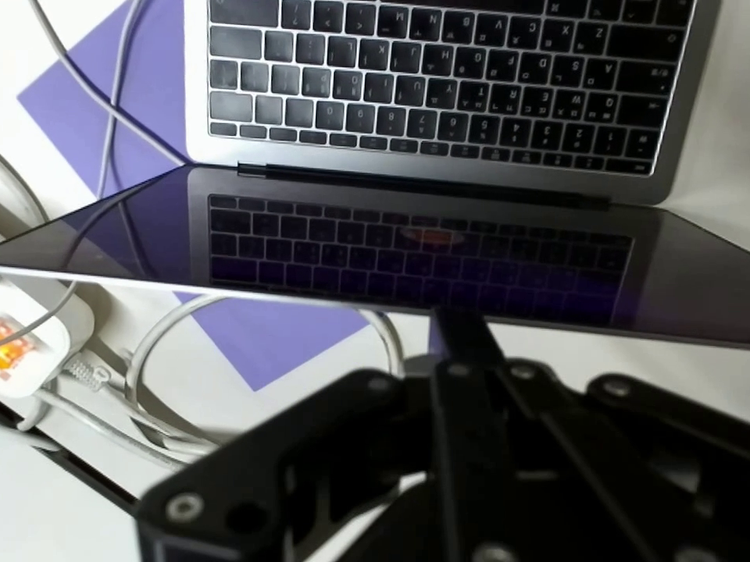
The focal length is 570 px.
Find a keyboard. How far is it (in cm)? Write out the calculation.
Location: (525, 83)
Endpoints: (209, 87), (673, 87)
Size in the image = 673 - 209 = 464 px
Physical size ≈ 27.6 cm
Distance from the camera = focal length * physical size / size in the image = 570 * 27.6 / 464 = 33.9 cm
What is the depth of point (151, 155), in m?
0.378
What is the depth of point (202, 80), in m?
0.351
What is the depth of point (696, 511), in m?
0.078
